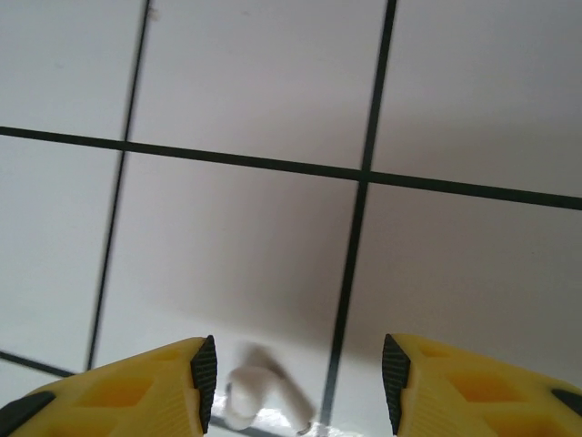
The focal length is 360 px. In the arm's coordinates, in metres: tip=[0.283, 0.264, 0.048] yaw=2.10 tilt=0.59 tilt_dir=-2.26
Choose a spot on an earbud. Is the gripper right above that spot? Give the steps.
Earbud: pixel (251, 382)
Where the gripper would land: (321, 326)
Error right in the picture ≈ -0.027 m
Error up in the picture ≈ -0.022 m
Picture right, in the arm's axes = (cos(yaw), sin(yaw)) = (cos(2.10), sin(2.10)) = (-0.505, 0.863)
Picture up, in the arm's axes = (-sin(yaw), cos(yaw)) = (-0.863, -0.505)
Move = error right · picture right + error up · picture up = -0.027 · (-0.505, 0.863) + (-0.022) · (-0.863, -0.505) = (0.033, -0.012) m
Goal = tip + move = (0.283, 0.264) + (0.033, -0.012) = (0.316, 0.252) m
Distance to move = √(0.033² + (-0.012)²) = 0.035 m
Lined up (within 0.02 m)? 0.035 ≥ 0.02, so no
